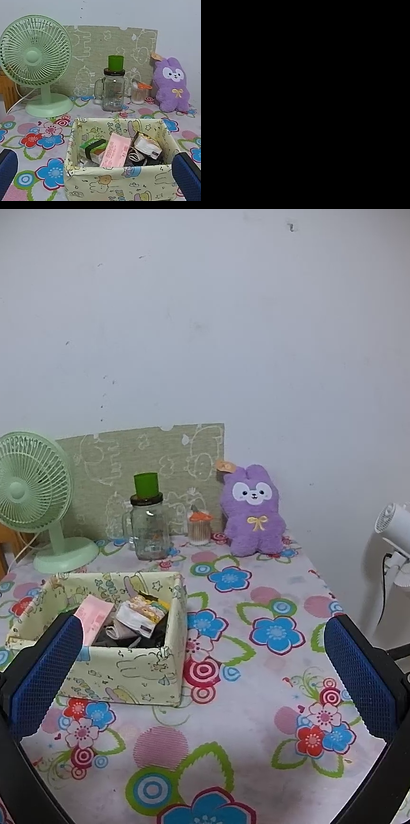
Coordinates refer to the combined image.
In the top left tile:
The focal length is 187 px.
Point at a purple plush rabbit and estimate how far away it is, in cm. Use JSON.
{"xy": [172, 84], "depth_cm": 63.3}
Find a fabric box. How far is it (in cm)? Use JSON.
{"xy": [119, 184], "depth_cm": 26.7}
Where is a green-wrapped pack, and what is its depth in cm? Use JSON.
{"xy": [93, 146], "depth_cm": 35.3}
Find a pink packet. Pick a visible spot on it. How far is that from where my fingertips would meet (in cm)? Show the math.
Where the fingertips would meet: at (93, 146), depth ~ 13.1 cm
Pink packet: at (116, 149), depth ~ 32.1 cm
Ahead = object depth - fingertip depth = 32.1 - 13.1 = 19.0 cm
Right of the fingertips ~ 4.0 cm
Down from the fingertips ~ 5.7 cm
Straight-line distance = sqrt(ahead**2 + right**2 + down**2) = sqrt(19.0**2 + 4.0**2 + 5.7**2) = 20.2 cm
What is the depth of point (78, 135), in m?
0.378
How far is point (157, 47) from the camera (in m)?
0.701
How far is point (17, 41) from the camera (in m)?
0.461
